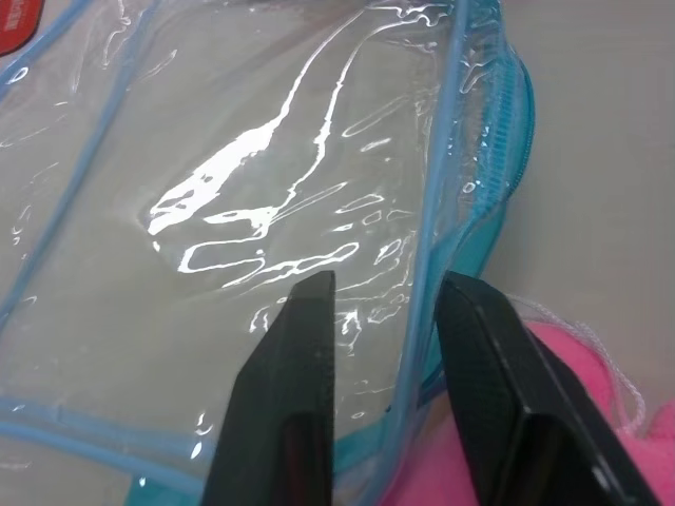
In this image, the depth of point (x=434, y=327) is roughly 83mm.
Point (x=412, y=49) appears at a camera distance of 152mm.
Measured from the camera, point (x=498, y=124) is 104mm away.
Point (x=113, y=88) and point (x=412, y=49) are 136mm apart.
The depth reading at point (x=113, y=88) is 191mm.
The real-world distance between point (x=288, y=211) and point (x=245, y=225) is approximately 16mm.
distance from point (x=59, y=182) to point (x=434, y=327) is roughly 171mm
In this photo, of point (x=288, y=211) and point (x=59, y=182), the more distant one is point (x=59, y=182).
